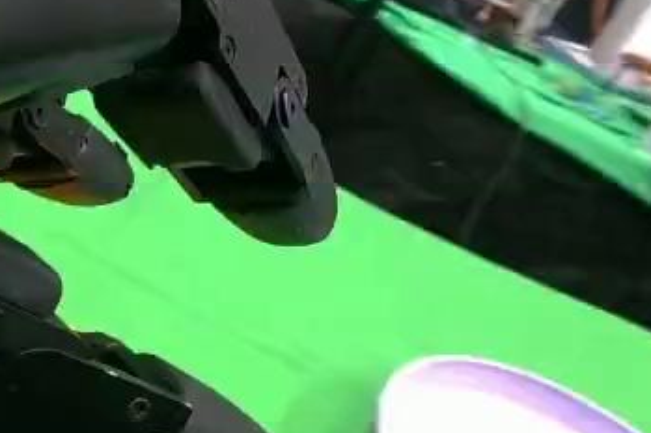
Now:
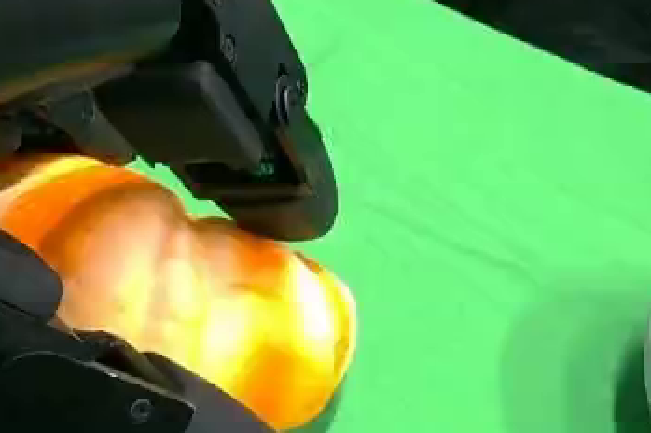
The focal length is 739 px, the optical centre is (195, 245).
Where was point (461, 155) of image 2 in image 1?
[264, 272]
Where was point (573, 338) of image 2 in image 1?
[335, 418]
